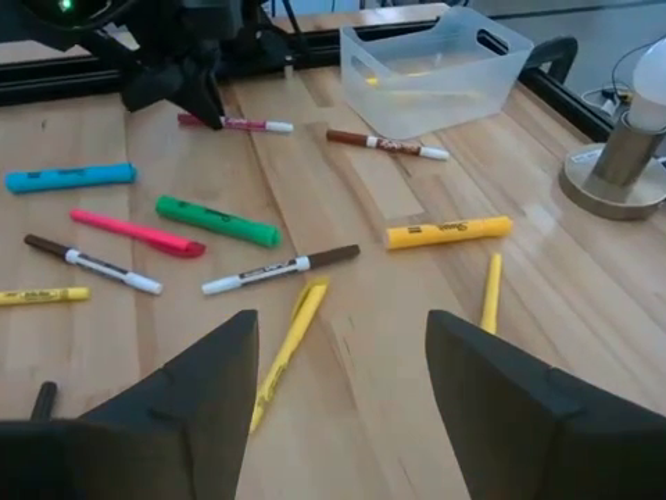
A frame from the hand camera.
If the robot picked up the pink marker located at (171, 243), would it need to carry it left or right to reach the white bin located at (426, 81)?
Right.

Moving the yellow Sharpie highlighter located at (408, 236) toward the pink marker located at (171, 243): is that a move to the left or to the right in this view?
Left.

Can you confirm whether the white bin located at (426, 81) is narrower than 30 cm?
Yes.

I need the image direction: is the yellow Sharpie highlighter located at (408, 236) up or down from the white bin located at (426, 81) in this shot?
Down.

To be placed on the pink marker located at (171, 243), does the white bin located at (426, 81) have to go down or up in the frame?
Down.

